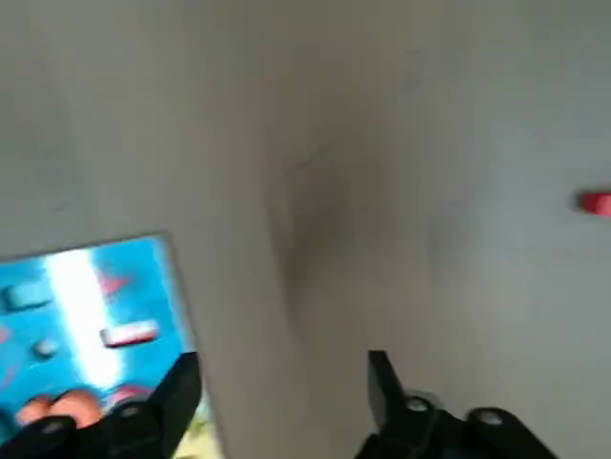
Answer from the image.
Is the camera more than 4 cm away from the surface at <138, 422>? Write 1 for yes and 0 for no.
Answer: 1
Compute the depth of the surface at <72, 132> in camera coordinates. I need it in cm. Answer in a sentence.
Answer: The camera sees the surface at <72, 132> at a depth of 19.0 cm.
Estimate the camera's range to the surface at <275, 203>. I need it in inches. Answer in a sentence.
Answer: The surface at <275, 203> lies at roughly 7.9 in from the camera.
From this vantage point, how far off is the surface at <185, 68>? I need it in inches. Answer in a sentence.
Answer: From the viewpoint of this photo, the surface at <185, 68> is 7.3 in away.
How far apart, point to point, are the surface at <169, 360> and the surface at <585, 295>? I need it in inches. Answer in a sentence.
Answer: The straight-line distance between the surface at <169, 360> and the surface at <585, 295> is 9.8 in.
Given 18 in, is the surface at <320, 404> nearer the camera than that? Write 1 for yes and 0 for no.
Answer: 1
